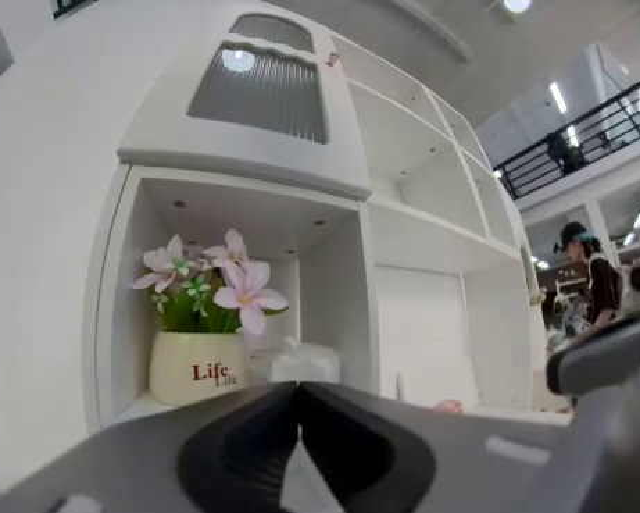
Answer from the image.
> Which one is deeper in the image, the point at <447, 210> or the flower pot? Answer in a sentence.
When the flower pot and the point at <447, 210> are compared by camera distance, the farther is the point at <447, 210>.
